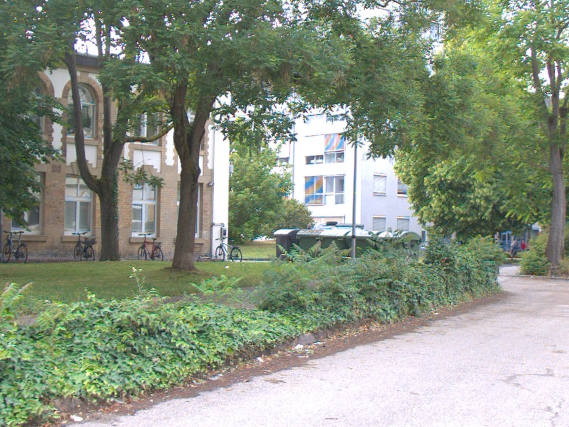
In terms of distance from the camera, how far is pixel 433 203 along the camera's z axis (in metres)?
45.4

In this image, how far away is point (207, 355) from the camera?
25.4 ft

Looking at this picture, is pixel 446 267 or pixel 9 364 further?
pixel 446 267

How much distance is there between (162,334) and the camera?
24.3 ft

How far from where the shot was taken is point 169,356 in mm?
7152

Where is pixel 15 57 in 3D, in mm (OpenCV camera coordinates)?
(-3704, -2042, 11200)

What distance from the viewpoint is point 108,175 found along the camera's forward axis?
26468mm

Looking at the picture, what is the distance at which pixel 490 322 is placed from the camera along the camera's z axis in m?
14.0

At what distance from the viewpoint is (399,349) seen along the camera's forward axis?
1023 centimetres

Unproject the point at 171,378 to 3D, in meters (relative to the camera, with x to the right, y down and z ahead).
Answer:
(-0.97, 1.34, 7.00)

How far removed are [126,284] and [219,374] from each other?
10018 millimetres

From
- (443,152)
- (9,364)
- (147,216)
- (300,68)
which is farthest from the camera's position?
(147,216)

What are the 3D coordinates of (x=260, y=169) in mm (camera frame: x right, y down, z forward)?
(-1594, -2719, 52958)

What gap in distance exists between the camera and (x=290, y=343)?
31.2 feet

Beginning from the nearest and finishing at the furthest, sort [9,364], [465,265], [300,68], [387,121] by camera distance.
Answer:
[9,364] < [300,68] < [387,121] < [465,265]

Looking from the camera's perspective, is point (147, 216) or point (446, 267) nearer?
point (446, 267)

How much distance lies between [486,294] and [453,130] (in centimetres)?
490

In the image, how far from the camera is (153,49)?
36.5 ft

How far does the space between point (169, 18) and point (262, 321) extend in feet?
13.9

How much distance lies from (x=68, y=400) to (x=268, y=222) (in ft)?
152

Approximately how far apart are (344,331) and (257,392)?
4.13 meters

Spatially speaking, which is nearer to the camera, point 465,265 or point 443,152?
point 443,152

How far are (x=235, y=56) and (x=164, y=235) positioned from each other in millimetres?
22867
